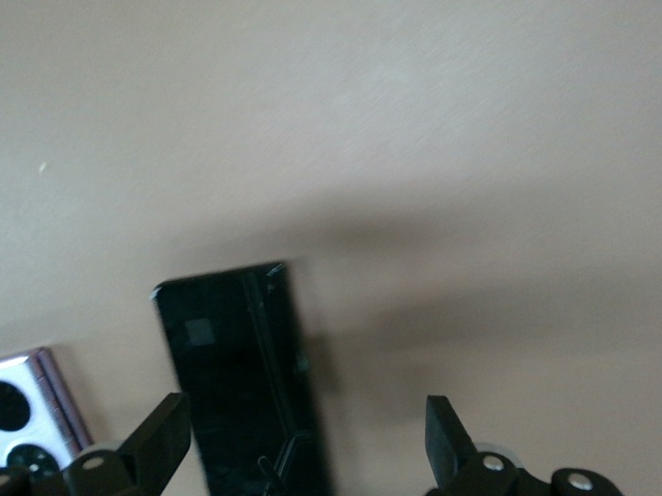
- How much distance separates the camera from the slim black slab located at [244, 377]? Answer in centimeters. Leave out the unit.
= 21.1
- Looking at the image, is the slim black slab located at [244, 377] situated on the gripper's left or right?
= left
